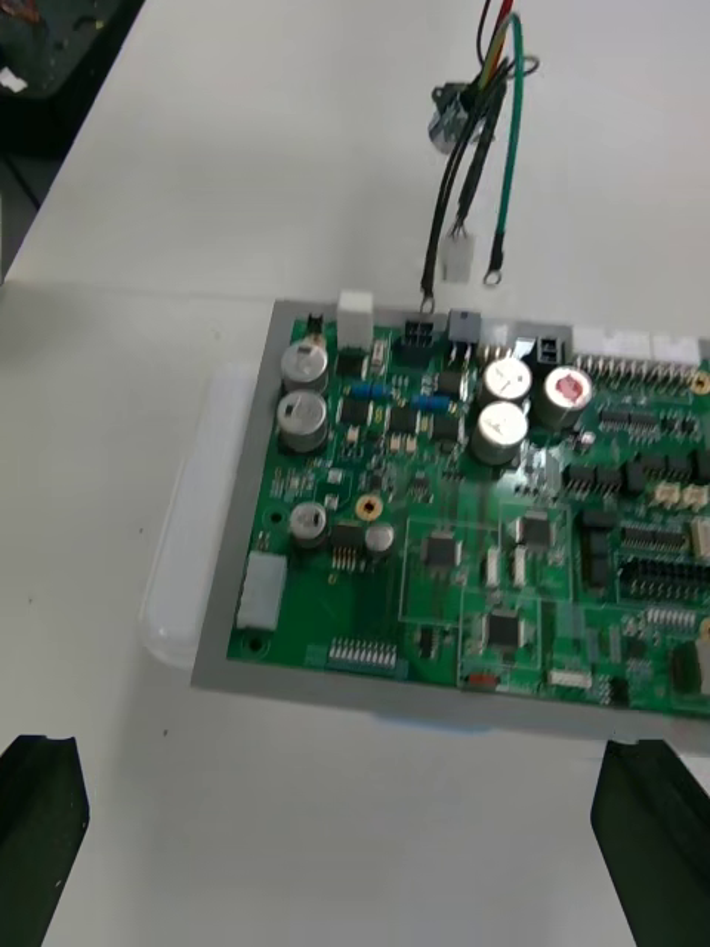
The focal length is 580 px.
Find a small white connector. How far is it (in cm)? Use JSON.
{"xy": [355, 317], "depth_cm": 22.6}
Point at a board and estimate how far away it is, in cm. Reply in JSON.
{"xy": [469, 573], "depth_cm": 20.3}
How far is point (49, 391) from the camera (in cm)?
40.3
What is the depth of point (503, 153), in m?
0.505
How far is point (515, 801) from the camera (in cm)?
30.3
